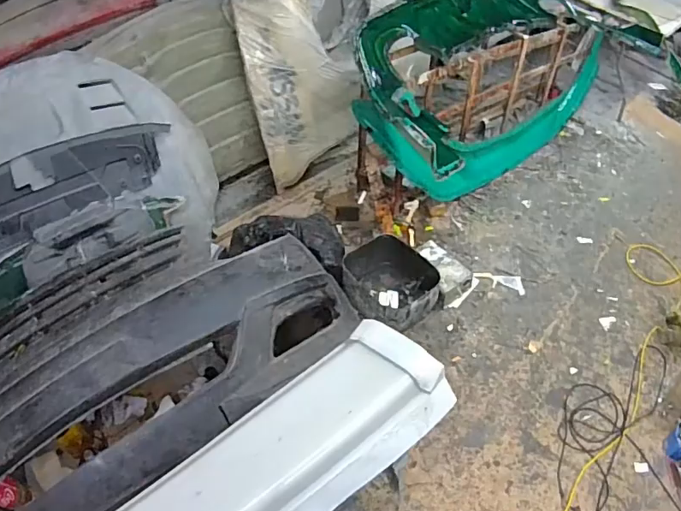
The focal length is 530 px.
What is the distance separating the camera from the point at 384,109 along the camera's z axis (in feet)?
5.700

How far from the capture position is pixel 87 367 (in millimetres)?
1233

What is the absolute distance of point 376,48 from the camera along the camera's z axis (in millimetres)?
1833

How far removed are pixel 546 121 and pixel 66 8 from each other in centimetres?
247.3

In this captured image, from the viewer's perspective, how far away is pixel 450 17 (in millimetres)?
2169

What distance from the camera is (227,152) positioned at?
2.381 metres

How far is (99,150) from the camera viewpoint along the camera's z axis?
1941mm

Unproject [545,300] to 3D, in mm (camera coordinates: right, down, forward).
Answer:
(838, 173, 2035)

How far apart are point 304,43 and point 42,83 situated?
1173 mm

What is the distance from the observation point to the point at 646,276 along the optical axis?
2105mm

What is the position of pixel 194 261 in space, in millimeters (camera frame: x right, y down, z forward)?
(-444, 11, 1568)

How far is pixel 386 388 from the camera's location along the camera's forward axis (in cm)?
100.0

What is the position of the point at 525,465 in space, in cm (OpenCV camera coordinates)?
(60.3, 67.8, 154.3)

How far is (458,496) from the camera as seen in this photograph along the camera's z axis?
4.808 ft

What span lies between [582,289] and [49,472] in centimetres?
221.5

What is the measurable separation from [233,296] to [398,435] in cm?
66.3
